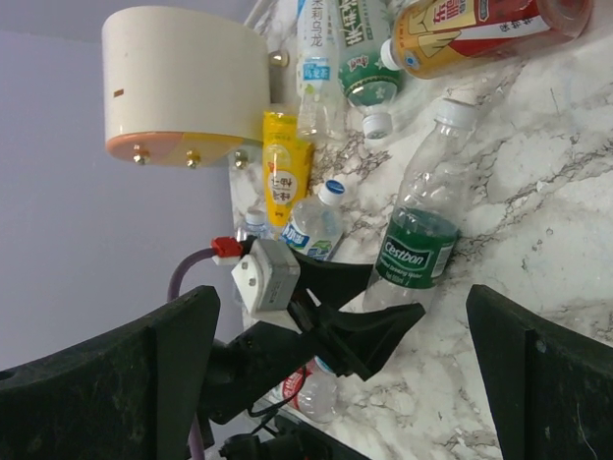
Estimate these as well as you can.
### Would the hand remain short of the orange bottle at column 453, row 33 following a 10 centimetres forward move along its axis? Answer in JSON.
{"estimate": true}

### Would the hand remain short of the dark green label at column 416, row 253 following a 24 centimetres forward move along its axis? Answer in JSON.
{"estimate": false}

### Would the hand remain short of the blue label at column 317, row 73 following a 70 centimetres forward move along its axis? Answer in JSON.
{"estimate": false}

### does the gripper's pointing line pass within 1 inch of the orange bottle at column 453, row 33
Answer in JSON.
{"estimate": false}

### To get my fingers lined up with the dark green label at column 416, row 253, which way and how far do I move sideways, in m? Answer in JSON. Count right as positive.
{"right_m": 0.059}

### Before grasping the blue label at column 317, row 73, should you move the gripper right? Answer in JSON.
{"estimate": false}

